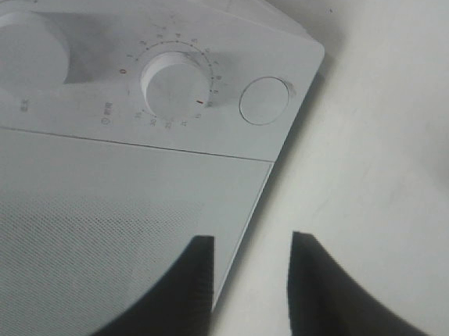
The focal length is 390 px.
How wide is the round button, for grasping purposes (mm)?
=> 34 mm.
